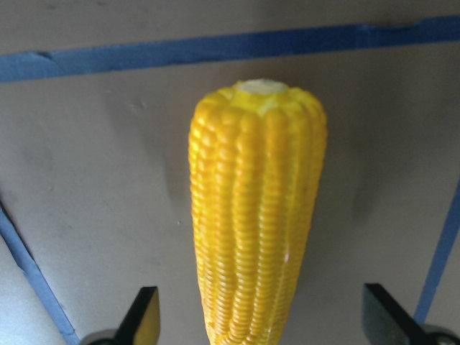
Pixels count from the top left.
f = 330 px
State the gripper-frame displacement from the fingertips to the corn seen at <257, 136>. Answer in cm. left 0 cm; up 7 cm; back 5 cm
